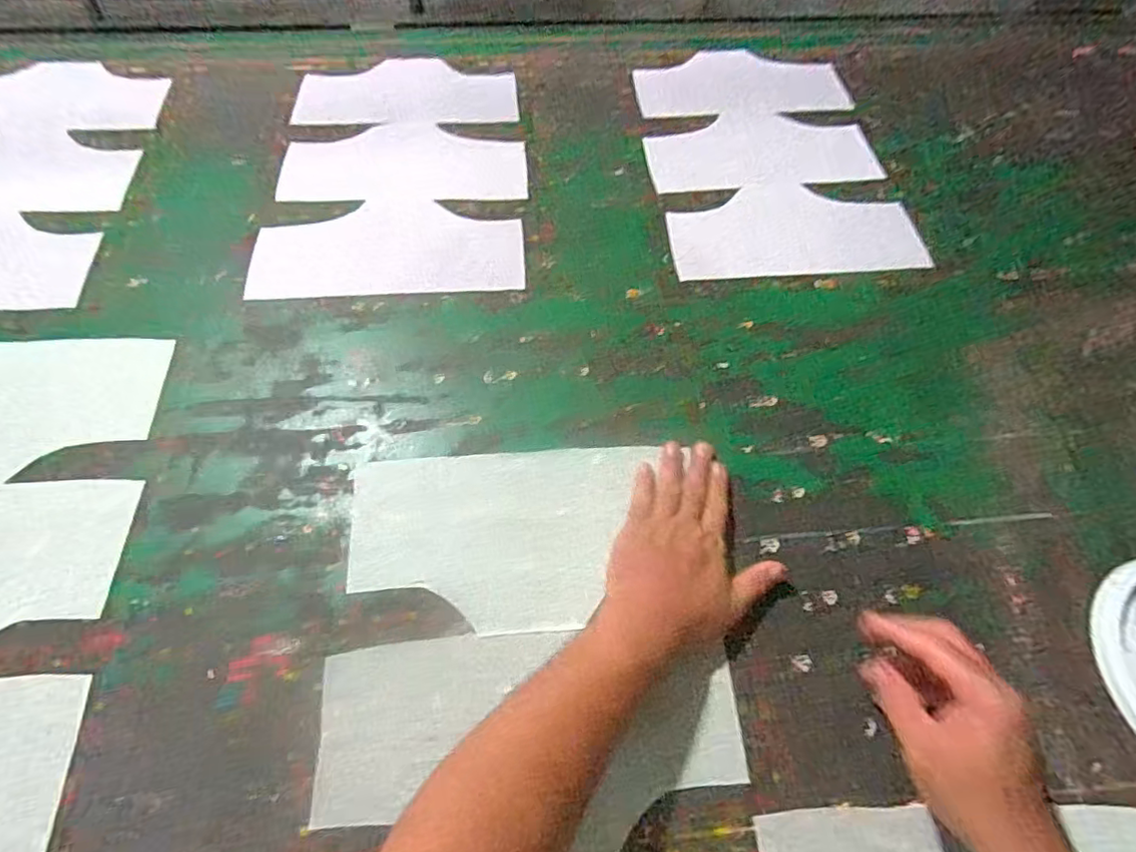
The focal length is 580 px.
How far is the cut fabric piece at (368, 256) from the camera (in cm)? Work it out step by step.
Edge pixels: (252, 254), (523, 243)
Actual size ≈ 31.9 cm
Size in the image = √((523 - 252)² + (254 - 243)²) = 271 px
Distance from the camera = focal length · actual size / size in the image = 580 · 31.9 / 271 = 68.3 cm
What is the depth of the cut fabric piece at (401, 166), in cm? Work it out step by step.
Edge pixels: (282, 163), (525, 162)
Actual size ≈ 31.9 cm
Size in the image = √((525 - 282)² + (163 - 162)²) = 243 px
Distance from the camera = focal length · actual size / size in the image = 580 · 31.9 / 243 = 76.1 cm
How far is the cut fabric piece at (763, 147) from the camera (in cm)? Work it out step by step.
Edge pixels: (644, 155), (867, 141)
Actual size ≈ 30.6 cm
Size in the image = √((867 - 644)² + (155 - 141)²) = 223 px
Distance from the camera = focal length · actual size / size in the image = 580 · 30.6 / 223 = 79.6 cm
